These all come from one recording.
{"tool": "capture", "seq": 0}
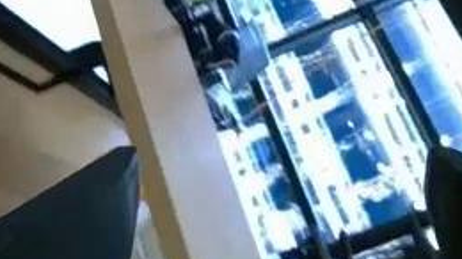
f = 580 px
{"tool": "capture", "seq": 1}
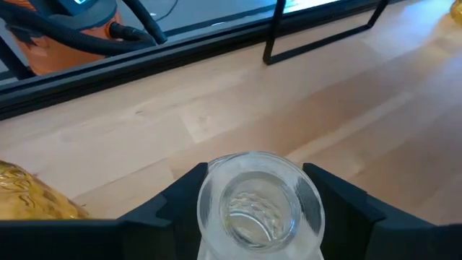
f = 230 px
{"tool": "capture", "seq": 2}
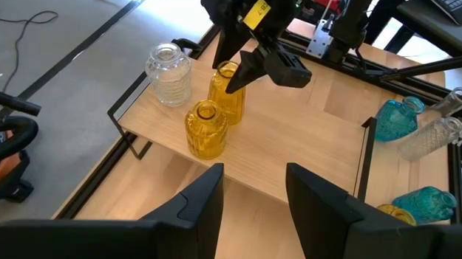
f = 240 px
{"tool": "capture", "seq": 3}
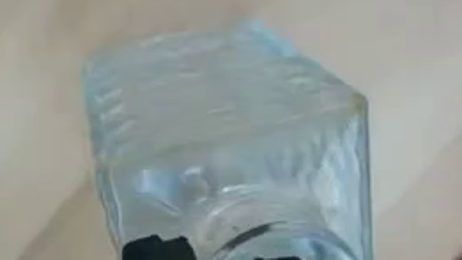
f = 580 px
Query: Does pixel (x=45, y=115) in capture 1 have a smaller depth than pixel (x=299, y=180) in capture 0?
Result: yes
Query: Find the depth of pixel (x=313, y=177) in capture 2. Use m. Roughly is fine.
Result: approximately 0.1 metres
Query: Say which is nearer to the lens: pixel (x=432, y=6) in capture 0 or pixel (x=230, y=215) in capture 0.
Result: pixel (x=230, y=215) in capture 0
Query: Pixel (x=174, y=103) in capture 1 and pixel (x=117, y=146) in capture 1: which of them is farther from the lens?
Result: pixel (x=174, y=103) in capture 1
